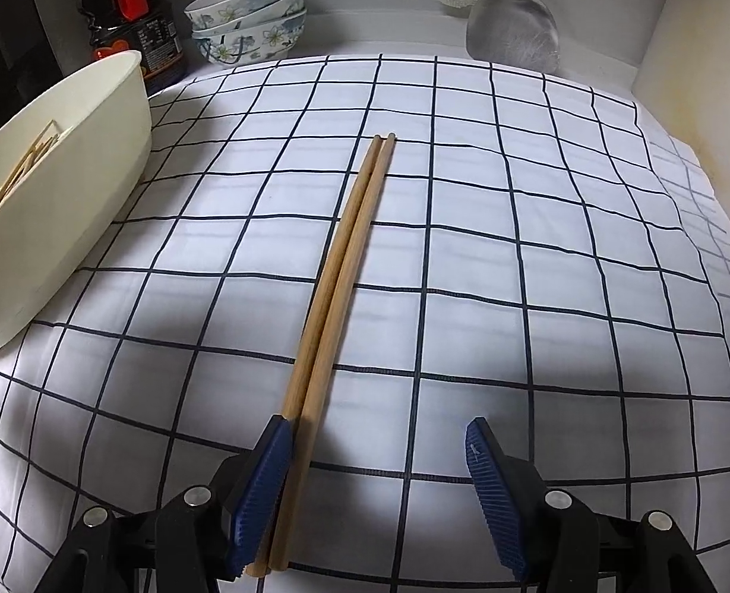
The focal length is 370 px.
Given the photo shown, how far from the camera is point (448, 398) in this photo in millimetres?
132

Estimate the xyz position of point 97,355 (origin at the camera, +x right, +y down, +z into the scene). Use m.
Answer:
(-0.134, 0.025, 0.146)

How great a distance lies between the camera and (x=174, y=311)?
15.8cm

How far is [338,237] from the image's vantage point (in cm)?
17.3

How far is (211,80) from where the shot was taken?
0.289 metres

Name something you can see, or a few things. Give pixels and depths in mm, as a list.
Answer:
- checked cloth (525,294): 158 mm

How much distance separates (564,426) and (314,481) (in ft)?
0.326

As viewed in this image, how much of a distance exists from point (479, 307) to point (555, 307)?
1.53 inches

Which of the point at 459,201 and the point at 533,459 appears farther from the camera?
the point at 459,201

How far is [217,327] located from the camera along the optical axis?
0.500ft

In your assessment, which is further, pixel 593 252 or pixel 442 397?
pixel 593 252

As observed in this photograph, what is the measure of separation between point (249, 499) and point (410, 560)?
6.5 centimetres

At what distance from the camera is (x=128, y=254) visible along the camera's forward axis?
0.592 feet

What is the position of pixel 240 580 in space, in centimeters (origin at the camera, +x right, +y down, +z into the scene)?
(-4.6, 9.8, 9.5)

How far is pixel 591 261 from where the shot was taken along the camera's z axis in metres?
0.168

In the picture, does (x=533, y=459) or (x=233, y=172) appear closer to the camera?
(x=533, y=459)

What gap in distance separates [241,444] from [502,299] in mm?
125

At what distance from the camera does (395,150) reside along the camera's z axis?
0.709 feet
